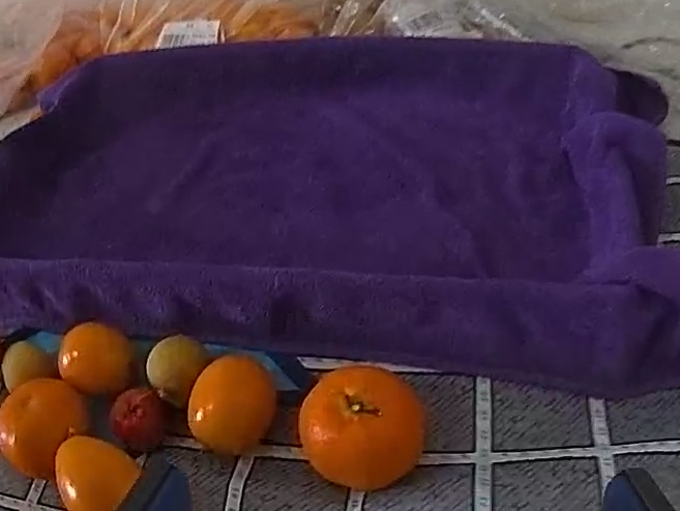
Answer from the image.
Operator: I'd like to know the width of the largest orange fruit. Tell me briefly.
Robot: It's about 0.042 meters across.
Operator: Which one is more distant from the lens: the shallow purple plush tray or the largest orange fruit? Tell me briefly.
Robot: The shallow purple plush tray is the farther one.
